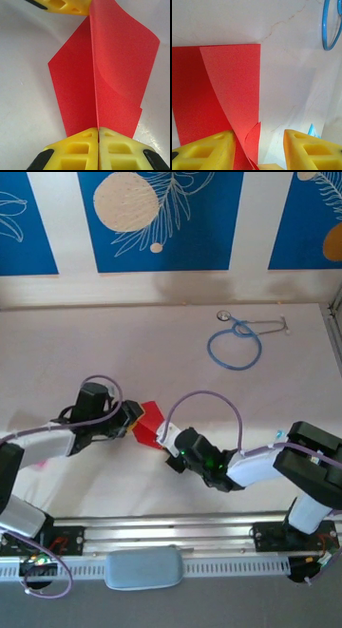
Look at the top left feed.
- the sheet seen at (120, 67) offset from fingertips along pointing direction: 7.2 centimetres.
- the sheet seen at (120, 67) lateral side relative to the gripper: Right.
